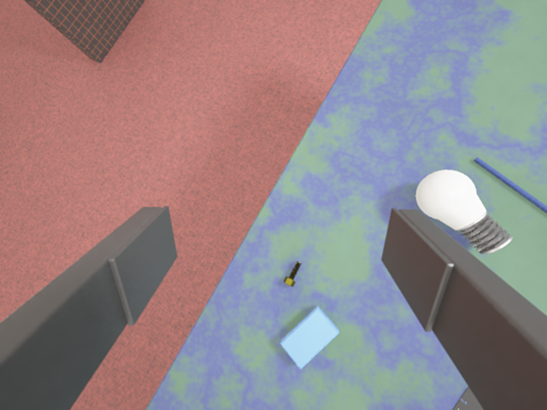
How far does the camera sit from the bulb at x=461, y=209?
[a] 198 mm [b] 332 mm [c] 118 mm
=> a
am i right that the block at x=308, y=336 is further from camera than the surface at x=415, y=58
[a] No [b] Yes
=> a
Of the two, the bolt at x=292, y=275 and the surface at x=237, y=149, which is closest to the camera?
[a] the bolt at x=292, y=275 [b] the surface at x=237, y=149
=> a
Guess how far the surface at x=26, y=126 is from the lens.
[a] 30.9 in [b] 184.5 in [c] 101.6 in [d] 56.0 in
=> d
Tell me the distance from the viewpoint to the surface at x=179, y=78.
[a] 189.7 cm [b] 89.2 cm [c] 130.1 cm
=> c
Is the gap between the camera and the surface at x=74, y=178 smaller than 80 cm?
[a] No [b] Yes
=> a
